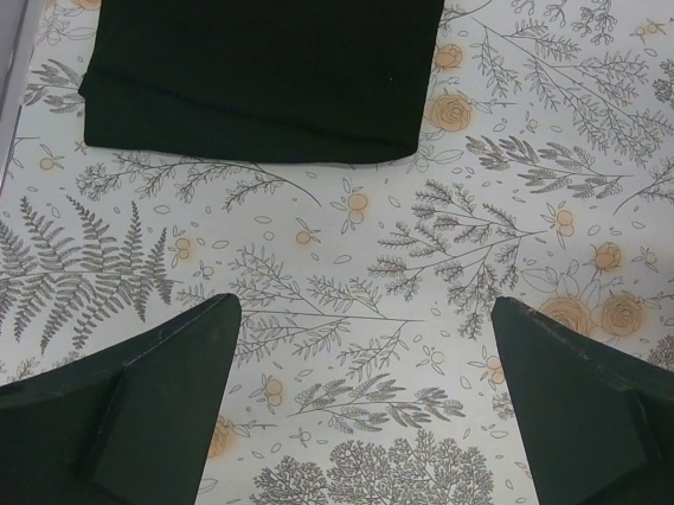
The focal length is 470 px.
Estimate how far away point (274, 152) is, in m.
0.301
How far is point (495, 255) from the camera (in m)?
0.307
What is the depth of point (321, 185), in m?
0.308
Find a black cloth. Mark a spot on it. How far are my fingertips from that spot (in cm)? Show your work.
Where the fingertips would meet: pixel (365, 307), depth ~ 14.9 cm
Black cloth: pixel (261, 57), depth ~ 29.6 cm
Forward = object depth - fingertip depth = 29.6 - 14.9 = 14.7 cm
Right of the fingertips ~ -6.8 cm
Down from the fingertips ~ -14.2 cm
Total distance = sqrt(forward**2 + right**2 + down**2) = sqrt(14.7**2 + (-6.8)**2 + (-14.2)**2) = 21.5 cm
